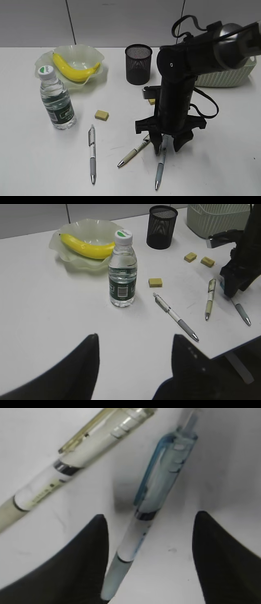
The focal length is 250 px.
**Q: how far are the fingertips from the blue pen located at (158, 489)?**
0.8 in.

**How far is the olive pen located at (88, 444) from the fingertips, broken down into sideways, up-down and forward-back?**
1.1 in left; 1.6 in up; 0.4 in forward.

